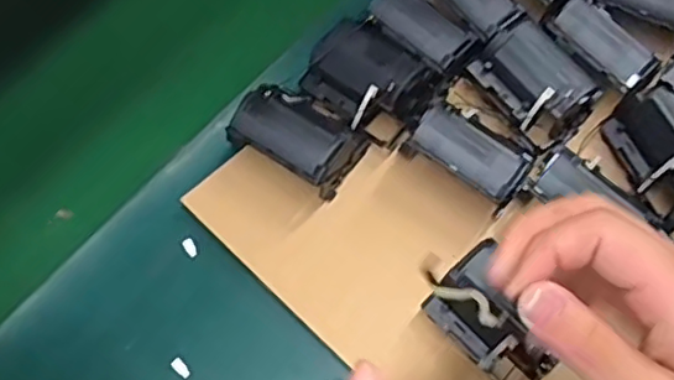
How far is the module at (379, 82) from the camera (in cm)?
42.9
